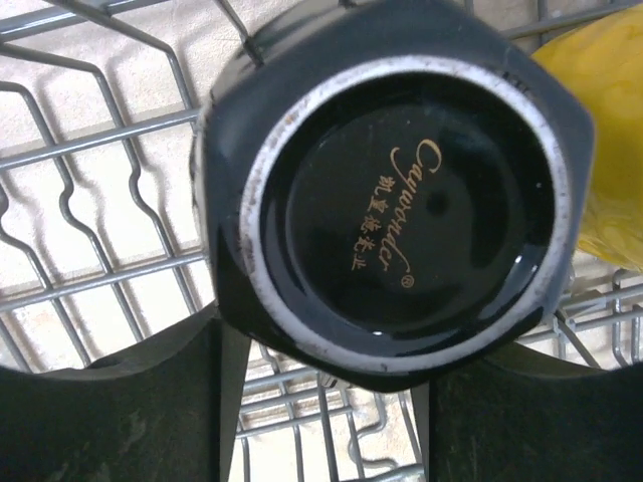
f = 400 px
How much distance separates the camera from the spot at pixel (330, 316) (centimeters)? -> 7.3 centimeters
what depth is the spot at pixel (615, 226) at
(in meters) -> 0.109 meters
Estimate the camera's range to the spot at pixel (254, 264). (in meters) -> 0.067 meters
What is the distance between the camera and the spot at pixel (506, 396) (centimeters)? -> 5.8 centimeters
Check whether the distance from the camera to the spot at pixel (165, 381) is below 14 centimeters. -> yes
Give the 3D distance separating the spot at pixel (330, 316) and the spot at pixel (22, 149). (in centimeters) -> 16.5 centimeters
